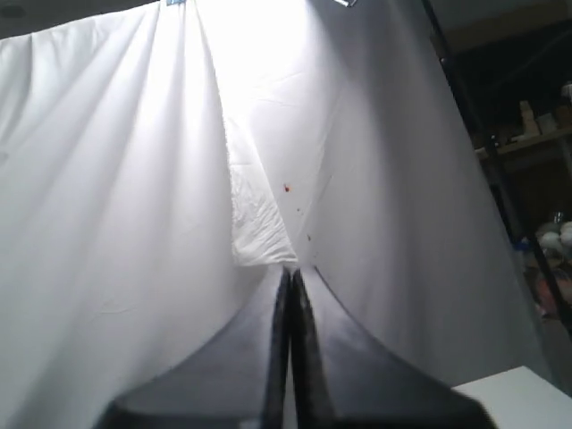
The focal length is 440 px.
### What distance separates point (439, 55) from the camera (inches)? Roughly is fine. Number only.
44

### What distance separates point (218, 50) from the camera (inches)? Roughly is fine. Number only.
41

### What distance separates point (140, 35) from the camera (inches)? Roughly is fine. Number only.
40

